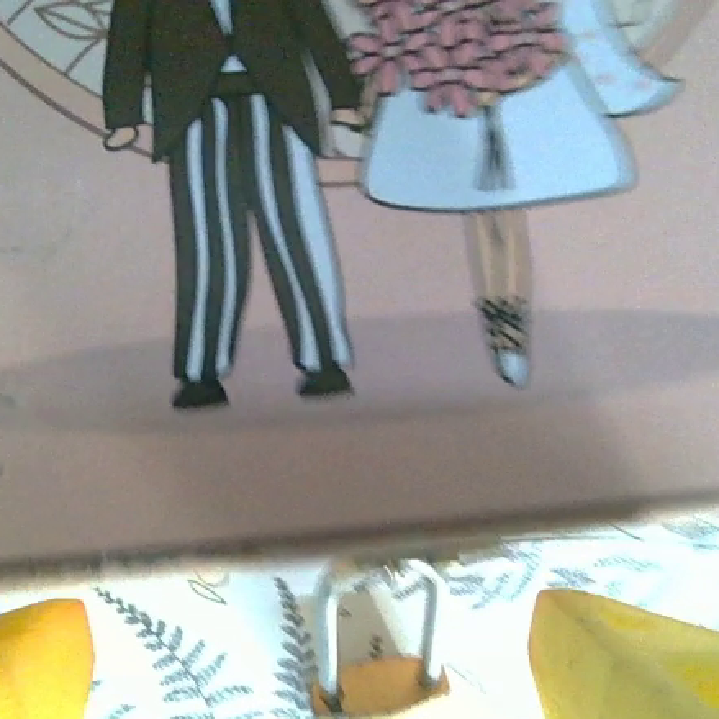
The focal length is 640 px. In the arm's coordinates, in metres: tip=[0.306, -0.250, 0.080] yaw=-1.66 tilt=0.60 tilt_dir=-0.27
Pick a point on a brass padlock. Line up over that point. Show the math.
Brass padlock: pixel (380, 700)
Where the gripper would land: (277, 568)
Offset right in the picture ~ 0.022 m
Offset up in the picture ~ -0.027 m
Picture right, in the arm's axes = (cos(yaw), sin(yaw)) = (cos(-1.66), sin(-1.66)) = (-0.089, -0.996)
Picture up, in the arm's axes = (-sin(yaw), cos(yaw)) = (0.996, -0.089)
Move = offset right * picture right + offset up * picture up = 0.022 * (-0.089, -0.996) + (-0.027) * (0.996, -0.089) = (-0.029, -0.020) m
New position = tip + move = (0.306, -0.250) + (-0.029, -0.020) = (0.277, -0.270) m
Length of the move = sqrt((-0.029)**2 + (-0.020)**2) = 0.035 m
Lined up before the move (within 0.02 m)? 0.035 >= 0.02, so no
